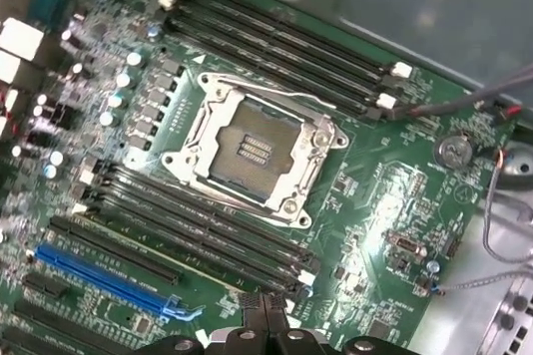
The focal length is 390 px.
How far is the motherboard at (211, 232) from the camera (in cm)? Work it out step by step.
Real size ≈ 29.4 cm
Endpoints: (6, 143), (418, 323)
Size in pixels = √((418 − 6)² + (323 − 143)²) = 450 px
Distance from the camera = focal length × real size ÷ size in pixels = 390 × 29.4 ÷ 450 = 25.5 cm
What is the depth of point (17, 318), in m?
0.262
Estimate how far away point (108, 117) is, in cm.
24.7
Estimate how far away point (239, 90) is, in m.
0.246
